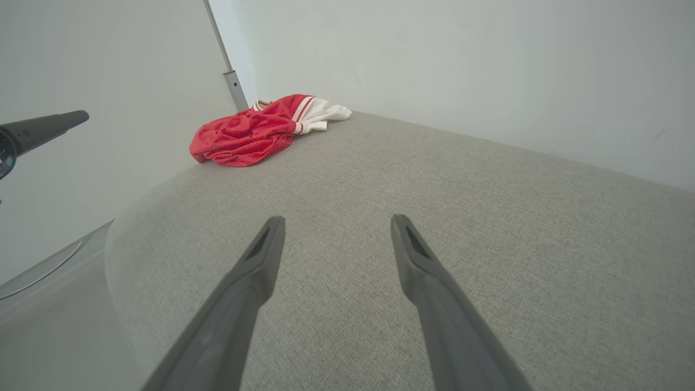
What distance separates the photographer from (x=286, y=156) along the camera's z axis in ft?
1.34

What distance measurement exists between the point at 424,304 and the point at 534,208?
0.760 feet

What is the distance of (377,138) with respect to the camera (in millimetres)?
411

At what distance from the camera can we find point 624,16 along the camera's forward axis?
0.32 m

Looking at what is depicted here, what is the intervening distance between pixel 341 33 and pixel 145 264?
654 mm

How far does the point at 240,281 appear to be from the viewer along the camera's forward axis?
0.249 ft

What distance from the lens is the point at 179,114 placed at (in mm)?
910

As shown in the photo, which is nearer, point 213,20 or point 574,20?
point 574,20

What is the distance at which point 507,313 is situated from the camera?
17.8cm

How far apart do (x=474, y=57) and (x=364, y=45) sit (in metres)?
0.27

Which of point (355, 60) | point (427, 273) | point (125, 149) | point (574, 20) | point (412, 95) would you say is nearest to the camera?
point (427, 273)

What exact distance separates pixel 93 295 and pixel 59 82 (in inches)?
23.98

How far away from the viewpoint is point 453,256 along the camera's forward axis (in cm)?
21.8

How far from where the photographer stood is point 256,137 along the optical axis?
425 mm

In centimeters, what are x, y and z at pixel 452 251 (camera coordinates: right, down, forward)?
(8.9, 3.1, 22.1)

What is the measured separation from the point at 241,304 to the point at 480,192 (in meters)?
0.27

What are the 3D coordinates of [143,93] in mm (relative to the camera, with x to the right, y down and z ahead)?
(-644, -380, 814)

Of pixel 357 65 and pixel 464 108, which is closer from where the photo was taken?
pixel 464 108

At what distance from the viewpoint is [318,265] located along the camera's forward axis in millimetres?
238

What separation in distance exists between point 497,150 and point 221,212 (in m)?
0.37

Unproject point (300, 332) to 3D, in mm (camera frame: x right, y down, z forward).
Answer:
(-35, 90, 199)

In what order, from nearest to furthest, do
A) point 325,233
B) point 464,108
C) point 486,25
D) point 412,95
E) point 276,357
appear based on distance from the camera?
point 276,357 < point 325,233 < point 486,25 < point 464,108 < point 412,95

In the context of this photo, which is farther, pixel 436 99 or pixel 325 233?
pixel 436 99
